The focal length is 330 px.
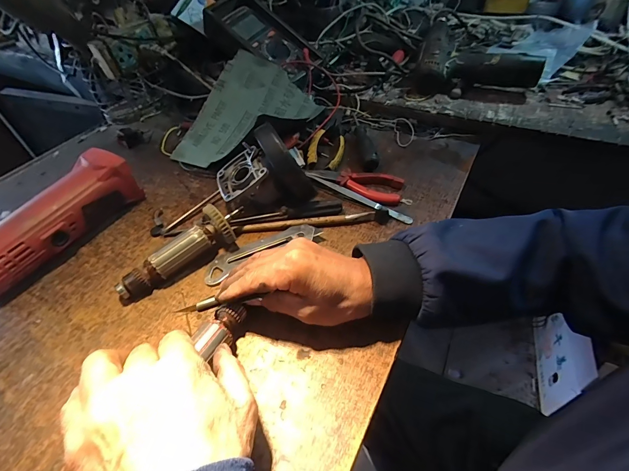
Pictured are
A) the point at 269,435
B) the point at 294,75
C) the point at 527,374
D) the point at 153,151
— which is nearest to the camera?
the point at 269,435

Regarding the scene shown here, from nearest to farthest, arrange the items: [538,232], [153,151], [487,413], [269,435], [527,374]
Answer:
[269,435] → [538,232] → [487,413] → [153,151] → [527,374]

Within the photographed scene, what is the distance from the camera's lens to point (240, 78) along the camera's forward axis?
0.552 metres

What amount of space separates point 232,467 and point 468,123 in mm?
550

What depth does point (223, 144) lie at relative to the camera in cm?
51.0

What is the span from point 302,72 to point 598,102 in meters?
0.492

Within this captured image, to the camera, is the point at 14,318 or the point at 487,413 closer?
the point at 14,318

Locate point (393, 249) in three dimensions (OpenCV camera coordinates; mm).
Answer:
(75, 14, 310)

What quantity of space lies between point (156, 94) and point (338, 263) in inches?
22.07

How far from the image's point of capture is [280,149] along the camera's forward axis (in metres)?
0.364

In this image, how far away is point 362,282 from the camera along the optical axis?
0.286m

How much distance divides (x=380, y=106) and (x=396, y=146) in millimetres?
96

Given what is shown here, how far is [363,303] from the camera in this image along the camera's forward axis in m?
0.284

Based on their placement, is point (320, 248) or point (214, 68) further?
point (214, 68)

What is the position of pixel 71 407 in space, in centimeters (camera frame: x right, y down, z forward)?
(-15.4, 10.9, 20.7)

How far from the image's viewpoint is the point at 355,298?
0.918 ft

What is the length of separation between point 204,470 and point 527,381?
1152 mm

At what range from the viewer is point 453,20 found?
2.560 feet

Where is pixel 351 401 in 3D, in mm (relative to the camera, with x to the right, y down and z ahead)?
(31, 138, 271)

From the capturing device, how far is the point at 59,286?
0.352m

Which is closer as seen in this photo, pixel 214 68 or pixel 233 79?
pixel 233 79

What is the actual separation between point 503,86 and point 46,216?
27.30 inches

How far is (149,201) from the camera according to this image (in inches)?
17.58
